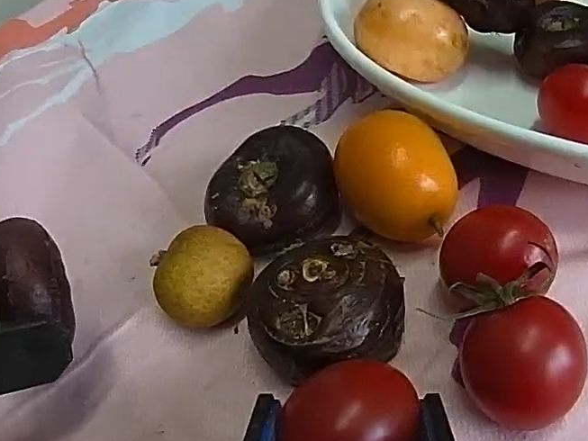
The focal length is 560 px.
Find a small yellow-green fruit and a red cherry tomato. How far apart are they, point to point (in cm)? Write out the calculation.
Small yellow-green fruit: at (201, 275), depth ≈ 14.6 cm
Red cherry tomato: at (348, 424), depth ≈ 10.5 cm
Gap in the image plane ≈ 4.9 cm
Depth gap = 14.6 - 10.5 = 4.1 cm
Distance = √(gap in the image plane² + depth gap²) = √(4.9² + 4.1²) = 6.4 cm
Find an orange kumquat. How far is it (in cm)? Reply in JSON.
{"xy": [393, 175], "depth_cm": 15.0}
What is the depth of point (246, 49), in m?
0.259
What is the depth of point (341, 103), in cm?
21.6
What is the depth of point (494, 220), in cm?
13.5
